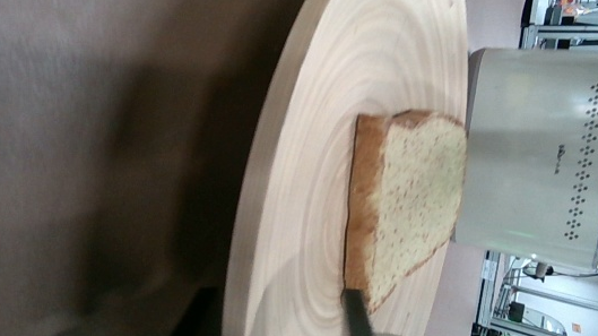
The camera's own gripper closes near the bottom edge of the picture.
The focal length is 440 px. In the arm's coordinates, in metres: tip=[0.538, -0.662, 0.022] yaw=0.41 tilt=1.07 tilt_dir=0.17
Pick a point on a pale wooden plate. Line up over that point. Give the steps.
Pale wooden plate: pixel (378, 42)
Where the gripper would land: (266, 324)
Offset right in the picture: about 0.106 m
Offset up in the picture: about 0.100 m
Picture right, in the arm's axes = (cos(yaw), sin(yaw)) = (cos(0.41), sin(0.41)) = (0.917, 0.399)
Picture up, in the arm's axes = (-sin(yaw), cos(yaw)) = (-0.399, 0.917)
Move = offset right * picture right + offset up * picture up = 0.106 * (0.917, 0.399) + 0.100 * (-0.399, 0.917) = (0.057, 0.134) m
Goal = tip + move = (0.538, -0.662) + (0.057, 0.134) = (0.595, -0.528) m
Length of the move = sqrt(0.057^2 + 0.134^2) = 0.146 m
Already lined up (within 0.02 m)? 0.146 >= 0.02, so no
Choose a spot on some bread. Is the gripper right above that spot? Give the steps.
Bread: pixel (408, 161)
Where the gripper would land: (266, 324)
Offset right in the picture: about 0.127 m
Offset up in the picture: about 0.032 m
Picture right, in the arm's axes = (cos(yaw), sin(yaw)) = (cos(0.41), sin(0.41)) = (0.917, 0.399)
Picture up, in the arm's axes = (-sin(yaw), cos(yaw)) = (-0.399, 0.917)
Move = offset right * picture right + offset up * picture up = 0.127 * (0.917, 0.399) + 0.032 * (-0.399, 0.917) = (0.104, 0.080) m
Goal = tip + move = (0.538, -0.662) + (0.104, 0.080) = (0.642, -0.582) m
Length of the move = sqrt(0.104^2 + 0.080^2) = 0.131 m
Lined up (within 0.02 m)? 0.131 >= 0.02, so no
